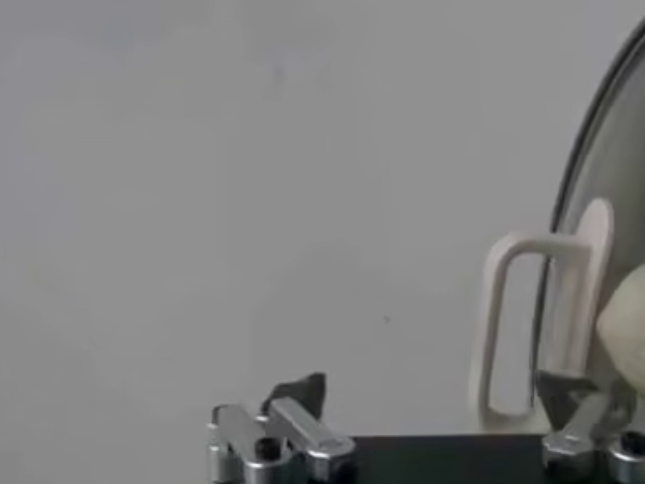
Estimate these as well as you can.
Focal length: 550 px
Operator: When you look at this picture and think about how far things are from the camera, which would you say is nearer, the point at (194, 71) or the point at (256, 468)?
Robot: the point at (256, 468)
Operator: Distance of the point at (388, 370) from the lens, in inches? No need to be exact. Write numbers in words.
Robot: twenty-two inches
Operator: i need the depth for the point at (370, 10)
Report lengths in inches. No need to be exact. Write numbers in words.
Robot: twenty-one inches
Operator: If I'm looking through this camera, how far away is the point at (56, 131), in inches? No need to be exact. Write numbers in words.
Robot: twenty-three inches
Operator: Report the depth value at the point at (141, 68). Report lengths in inches. No need to be exact. Write numbers in words.
Robot: twenty-two inches
